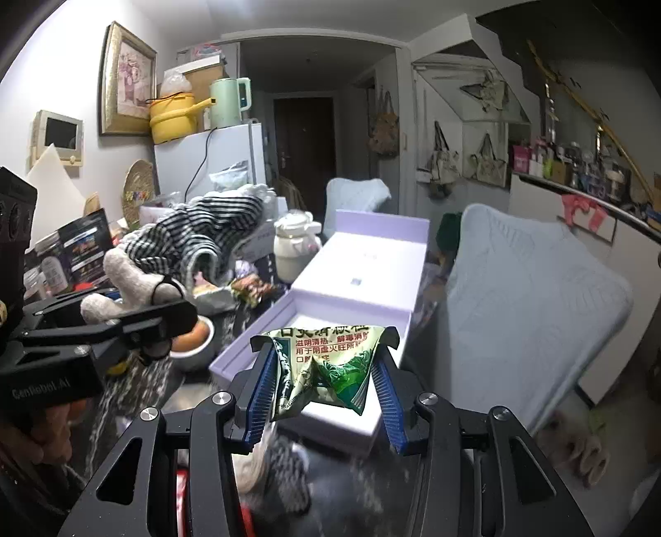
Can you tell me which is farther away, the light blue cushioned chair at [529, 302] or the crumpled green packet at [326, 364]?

the light blue cushioned chair

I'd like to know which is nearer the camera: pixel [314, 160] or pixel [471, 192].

pixel [471, 192]

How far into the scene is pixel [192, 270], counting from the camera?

approx. 0.128 meters

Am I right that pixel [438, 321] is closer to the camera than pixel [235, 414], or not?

no

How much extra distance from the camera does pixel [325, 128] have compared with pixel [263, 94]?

approx. 0.496 meters

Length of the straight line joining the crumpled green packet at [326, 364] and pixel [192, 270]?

approx. 0.088 meters

